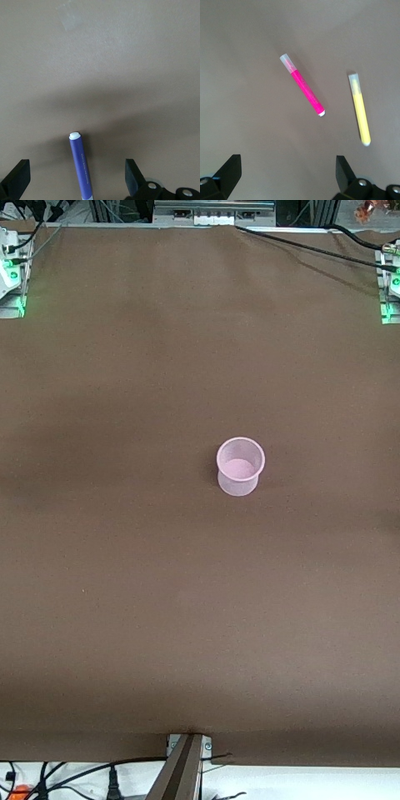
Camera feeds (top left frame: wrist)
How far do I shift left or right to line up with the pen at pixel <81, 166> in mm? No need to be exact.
right 2
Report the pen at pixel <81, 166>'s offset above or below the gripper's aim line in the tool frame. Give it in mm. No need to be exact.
down 26
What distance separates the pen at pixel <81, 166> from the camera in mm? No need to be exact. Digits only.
210
